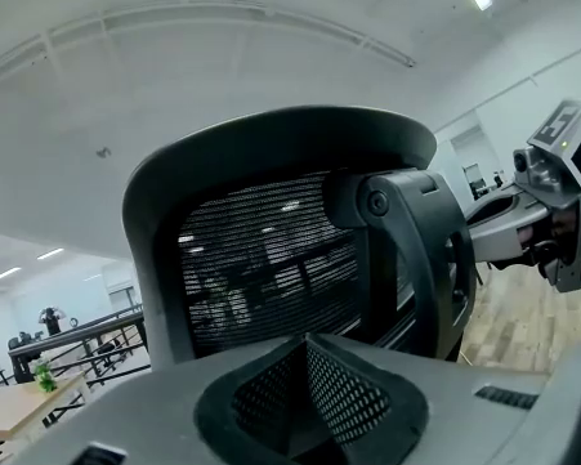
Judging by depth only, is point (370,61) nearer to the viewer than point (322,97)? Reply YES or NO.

YES

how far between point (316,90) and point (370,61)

99 centimetres

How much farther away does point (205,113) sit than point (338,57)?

47 centimetres

